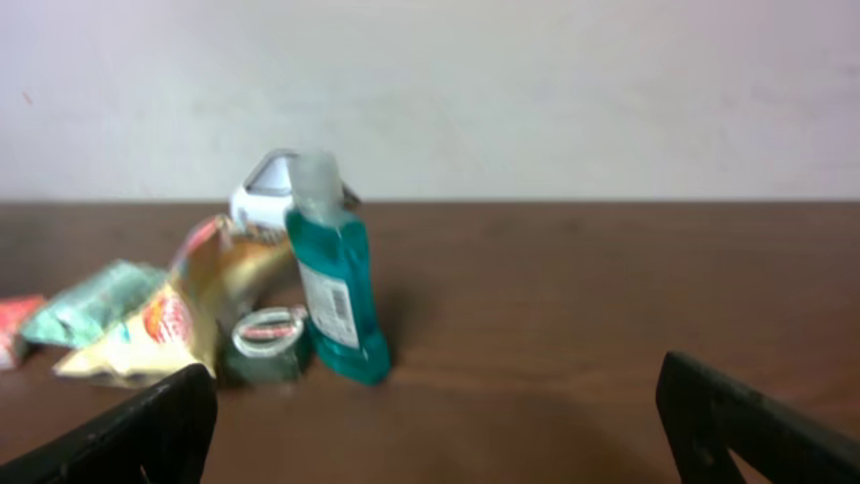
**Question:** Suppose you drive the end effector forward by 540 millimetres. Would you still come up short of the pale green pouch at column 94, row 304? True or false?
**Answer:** False.

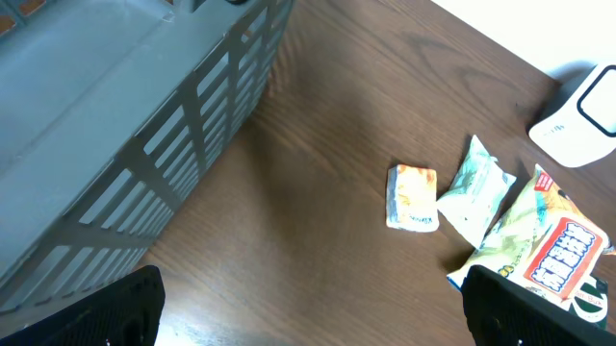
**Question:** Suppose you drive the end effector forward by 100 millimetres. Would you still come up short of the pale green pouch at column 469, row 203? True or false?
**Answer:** True.

